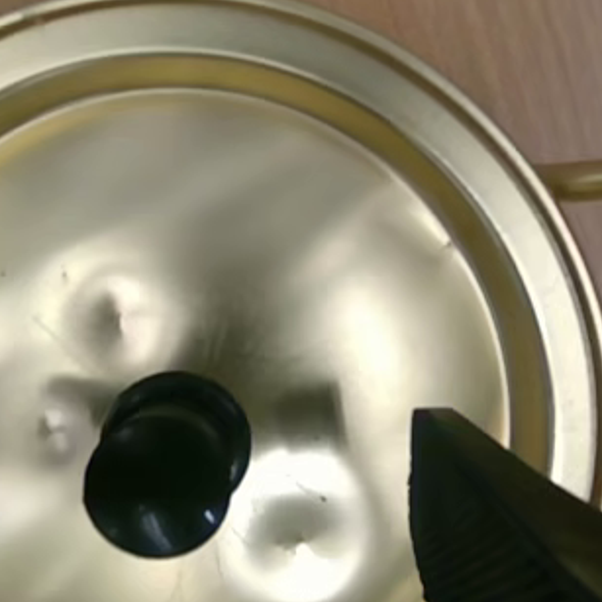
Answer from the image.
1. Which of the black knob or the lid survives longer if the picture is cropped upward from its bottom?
the lid
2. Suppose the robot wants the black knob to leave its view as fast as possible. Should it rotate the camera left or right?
right
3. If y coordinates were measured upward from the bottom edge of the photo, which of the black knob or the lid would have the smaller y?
the black knob
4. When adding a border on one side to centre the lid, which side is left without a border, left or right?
right
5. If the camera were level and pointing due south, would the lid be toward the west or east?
east
